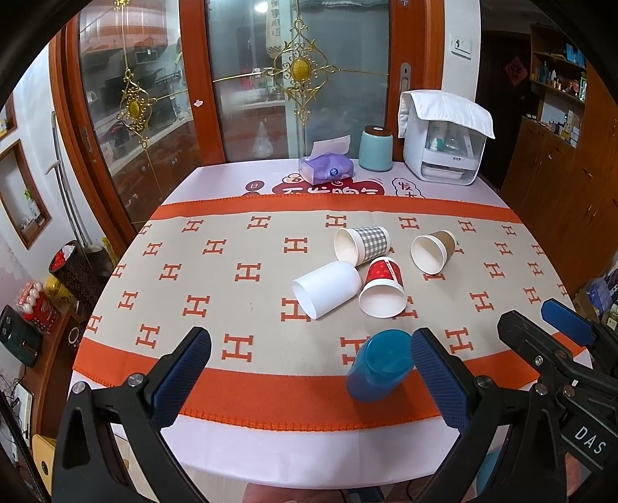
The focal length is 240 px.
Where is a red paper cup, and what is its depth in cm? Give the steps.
Position in the image: (382, 297)
Edges: (376, 317), (395, 262)
Size in the image = √((395 − 376)² + (317 − 262)²) = 58 px
True size ≈ 8.9 cm
Depth = focal length × true size ÷ size in the image = 240 × 8.9 ÷ 58 = 36.8 cm
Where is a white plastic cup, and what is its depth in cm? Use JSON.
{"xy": [327, 287], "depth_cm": 33.2}
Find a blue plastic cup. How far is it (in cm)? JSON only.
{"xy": [382, 364], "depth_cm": 20.5}
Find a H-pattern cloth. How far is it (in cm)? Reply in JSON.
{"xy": [217, 266], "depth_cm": 43.5}
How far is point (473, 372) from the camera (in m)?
0.268
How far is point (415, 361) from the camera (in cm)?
10.0
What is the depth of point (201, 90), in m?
0.587
